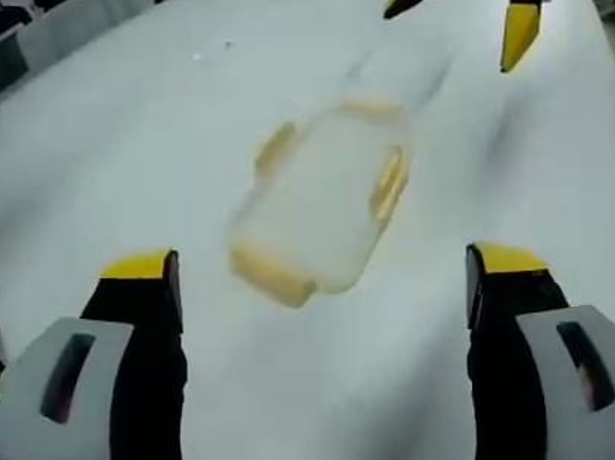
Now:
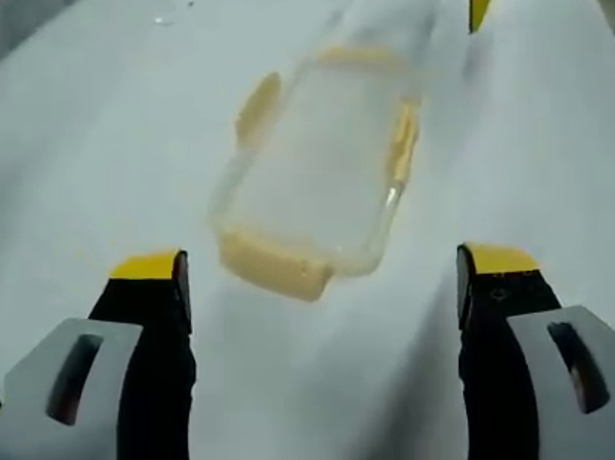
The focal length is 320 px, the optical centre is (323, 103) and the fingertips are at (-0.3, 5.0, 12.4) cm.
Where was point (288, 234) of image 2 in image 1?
[286, 255]
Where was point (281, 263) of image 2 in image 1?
[277, 277]
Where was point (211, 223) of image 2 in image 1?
[225, 240]
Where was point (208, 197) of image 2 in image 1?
[225, 219]
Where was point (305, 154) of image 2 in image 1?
[309, 190]
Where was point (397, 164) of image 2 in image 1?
[381, 205]
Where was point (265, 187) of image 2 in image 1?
[273, 215]
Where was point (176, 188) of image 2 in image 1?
[200, 209]
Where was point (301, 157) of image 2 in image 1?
[305, 193]
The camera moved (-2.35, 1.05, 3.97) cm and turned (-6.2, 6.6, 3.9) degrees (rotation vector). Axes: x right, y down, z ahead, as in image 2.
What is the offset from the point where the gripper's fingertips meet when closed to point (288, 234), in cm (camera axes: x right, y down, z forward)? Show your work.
In image 1: (286, 255)
Lens distortion: large, but it mostly cancels out here
Without the rotation = (286, 255) rotated by (6.2, -6.6, -3.9) degrees = (260, 220)
Shift in x = 260 - 288 = -28 px
Pixels from centre = 260 - 323 = -63 px
Depth = (focal length × move right - pixels from centre × move ahead) / shift = (320 × (-2.35) - (-63) × 3.97) / (-28) = (-752 - (-250.11)) / (-28) = -501.89 / (-28) = 17.9 cm
Right of the camera ≈ -2.1 cm
Down from the camera ≈ 7.8 cm
From the fingertips = (right, down, depth) - fingertips = (-2.1, 7.8, 17.9) - (-0.3, 5.0, 12.4) = (-1.8, 2.8, 5.5) cm
Would closing now pinch that exact spot? no
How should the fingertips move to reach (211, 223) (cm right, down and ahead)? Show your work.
In image 1: (225, 240)
Lens distortion: large, but it mostly cancels out here
Without the rotation = (225, 240) rotated by (6.2, -6.6, -3.9) degrees = (197, 213)
Shift in x = 197 - 211 = -14 px
Pixels from centre = 197 - 323 = -126 px
Depth = (focal length × move right - pixels from centre × move ahead) / shift = (320 × (-2.35) - (-126) × 3.97) / (-14) = (-752 - (-500.22)) / (-14) = -251.78 / (-14) = 18.0 cm
Right of the camera ≈ -7.0 cm
Down from the camera ≈ 7.4 cm
From the fingertips = (right, down, depth) - fingertips = (-7.0, 7.4, 18.0) - (-0.3, 5.0, 12.4) = (-6.7, 2.4, 5.6) cm
Would closing now pinch that exact spot? no
